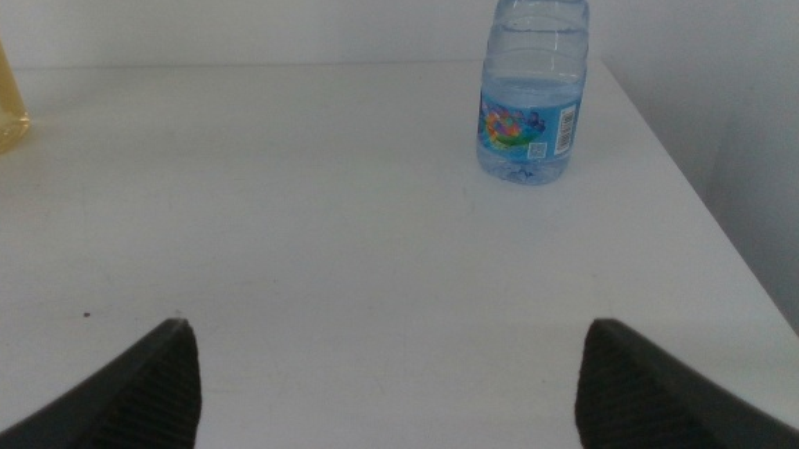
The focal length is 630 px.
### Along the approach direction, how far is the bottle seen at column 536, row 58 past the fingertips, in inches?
11.6 in more.

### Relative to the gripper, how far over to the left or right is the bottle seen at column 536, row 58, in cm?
10.4 cm to the right, more or less.

